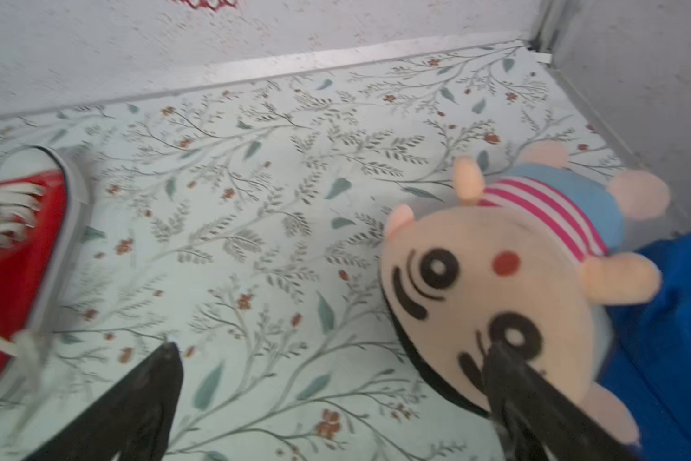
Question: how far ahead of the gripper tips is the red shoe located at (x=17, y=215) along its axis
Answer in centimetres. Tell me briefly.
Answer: 19.1 cm or so.

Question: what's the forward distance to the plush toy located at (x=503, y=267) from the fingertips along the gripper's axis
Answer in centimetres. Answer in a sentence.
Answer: That'd be 6.2 cm.

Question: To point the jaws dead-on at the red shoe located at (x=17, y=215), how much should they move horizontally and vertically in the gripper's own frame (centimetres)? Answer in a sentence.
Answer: You'd move 30.8 cm to the left and 7.1 cm down.

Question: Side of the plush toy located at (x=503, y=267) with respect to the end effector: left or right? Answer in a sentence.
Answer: It's right for the plush toy located at (x=503, y=267).

